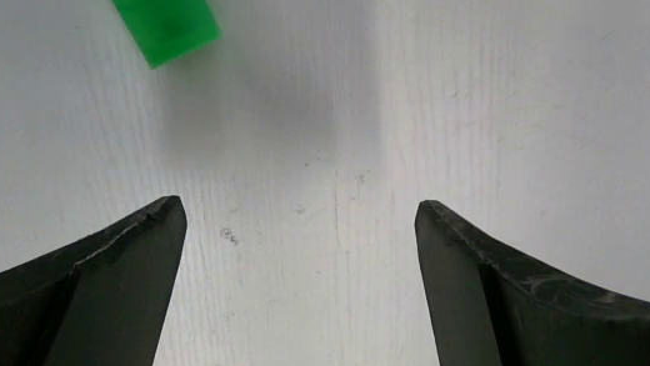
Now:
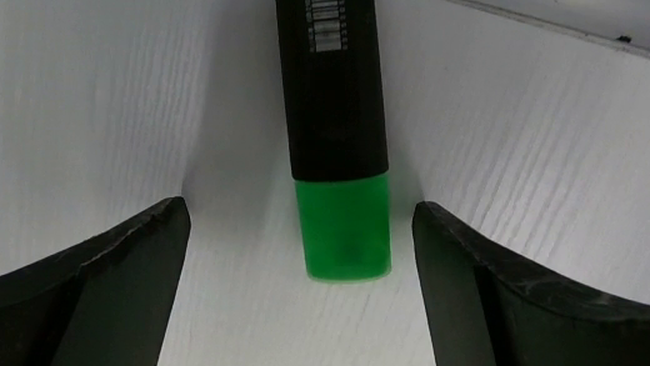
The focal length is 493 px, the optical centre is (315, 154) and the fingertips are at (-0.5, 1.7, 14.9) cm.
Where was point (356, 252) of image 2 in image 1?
[177, 25]
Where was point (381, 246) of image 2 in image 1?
[199, 9]
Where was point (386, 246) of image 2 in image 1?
[204, 7]
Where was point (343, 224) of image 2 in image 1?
[153, 0]
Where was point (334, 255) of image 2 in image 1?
[156, 36]
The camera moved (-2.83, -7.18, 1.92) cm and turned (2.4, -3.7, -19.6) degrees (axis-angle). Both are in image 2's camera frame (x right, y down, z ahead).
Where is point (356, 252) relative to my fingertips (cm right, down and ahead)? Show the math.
In image 1: (177, 25)
Lens distortion: small
Corrected for the turn = (177, 25) rotated by (-2.4, 3.7, 19.6) degrees = (258, 16)
Shift in y = 16 - 252 = -236 px
Pixels from centre = 16 - 154 = -138 px
Depth = (focal length * move down - pixels from centre * move ahead) / shift = (493 * (-7.18) - (-138) * 1.92) / (-236) = (-3539.74 - (-264.96)) / (-236) = -3274.78 / (-236) = 13.9 cm
Right of the camera = (x - centre x) * depth / focal length = (356 - 315) * 13.9 / 493 = 1.2 cm
Down from the camera = (y - centre y) * depth / focal length = (252 - 154) * 13.9 / 493 = 2.8 cm
From the fingertips = (right, down, depth) - fingertips = (1.2, 2.8, 13.9) - (-0.5, 1.7, 14.9) = (1.7, 1.1, -1.0) cm
Is that point where the fingertips would close? yes
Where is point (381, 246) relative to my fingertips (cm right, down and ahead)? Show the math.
In image 1: (199, 9)
Lens distortion: small
Corrected for the turn = (199, 9) rotated by (-2.4, 3.7, 19.6) degrees = (283, 8)
Shift in y = 8 - 246 = -238 px
Pixels from centre = 8 - 154 = -146 px
Depth = (focal length * move down - pixels from centre * move ahead) / shift = (493 * (-7.18) - (-146) * 1.92) / (-238) = (-3539.74 - (-280.32)) / (-238) = -3259.42 / (-238) = 13.7 cm
Right of the camera = (x - centre x) * depth / focal length = (381 - 315) * 13.7 / 493 = 1.8 cm
Down from the camera = (y - centre y) * depth / focal length = (246 - 154) * 13.7 / 493 = 2.6 cm
From the fingertips = (right, down, depth) - fingertips = (1.8, 2.6, 13.7) - (-0.5, 1.7, 14.9) = (2.3, 0.9, -1.2) cm
Is that point where the fingertips would close? maybe
